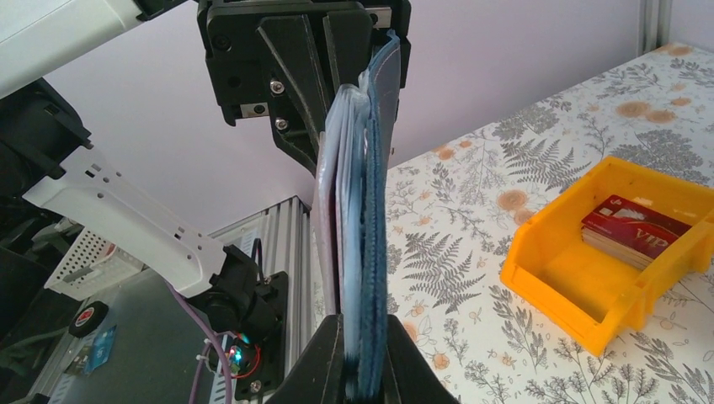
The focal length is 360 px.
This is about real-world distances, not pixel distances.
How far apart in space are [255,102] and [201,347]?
1.713 feet

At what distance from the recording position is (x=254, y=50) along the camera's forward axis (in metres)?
0.159

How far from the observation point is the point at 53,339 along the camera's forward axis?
156.5 centimetres

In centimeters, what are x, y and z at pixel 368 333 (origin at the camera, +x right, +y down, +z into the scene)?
(0.2, 2.6, 7.4)

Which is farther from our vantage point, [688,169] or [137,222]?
[688,169]

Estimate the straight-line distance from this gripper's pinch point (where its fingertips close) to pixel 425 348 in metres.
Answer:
0.362

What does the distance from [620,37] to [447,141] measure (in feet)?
1.142

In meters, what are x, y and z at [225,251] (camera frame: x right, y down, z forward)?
(-0.170, 0.059, 0.459)

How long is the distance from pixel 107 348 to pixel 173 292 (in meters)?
0.401

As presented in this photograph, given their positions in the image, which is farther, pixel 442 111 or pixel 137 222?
pixel 442 111

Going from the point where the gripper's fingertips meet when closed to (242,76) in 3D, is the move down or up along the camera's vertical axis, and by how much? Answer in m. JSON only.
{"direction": "up", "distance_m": 0.095}

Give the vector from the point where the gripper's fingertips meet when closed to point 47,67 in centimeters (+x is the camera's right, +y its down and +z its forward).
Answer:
(-22.8, -13.4, 16.5)

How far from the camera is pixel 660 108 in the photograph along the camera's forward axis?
52.0cm

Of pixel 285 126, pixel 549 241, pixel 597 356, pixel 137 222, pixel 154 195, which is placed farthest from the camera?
pixel 154 195

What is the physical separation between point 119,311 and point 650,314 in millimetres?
893

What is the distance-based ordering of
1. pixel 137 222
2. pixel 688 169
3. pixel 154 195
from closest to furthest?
pixel 137 222 → pixel 688 169 → pixel 154 195

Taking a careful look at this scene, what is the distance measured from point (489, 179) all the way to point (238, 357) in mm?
456

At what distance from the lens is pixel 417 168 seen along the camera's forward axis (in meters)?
0.671

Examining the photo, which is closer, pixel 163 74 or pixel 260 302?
pixel 260 302

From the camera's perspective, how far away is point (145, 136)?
0.663 meters

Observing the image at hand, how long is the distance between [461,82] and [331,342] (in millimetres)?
664

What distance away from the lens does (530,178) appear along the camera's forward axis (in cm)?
53.4

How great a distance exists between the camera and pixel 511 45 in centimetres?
62.7

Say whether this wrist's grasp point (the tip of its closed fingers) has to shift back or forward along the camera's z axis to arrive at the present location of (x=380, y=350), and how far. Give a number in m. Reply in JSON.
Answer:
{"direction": "back", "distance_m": 0.022}

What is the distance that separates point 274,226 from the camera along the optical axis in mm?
735

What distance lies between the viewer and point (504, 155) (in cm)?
59.3

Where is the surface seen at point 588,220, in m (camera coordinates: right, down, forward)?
(0.263, 0.018, 0.409)
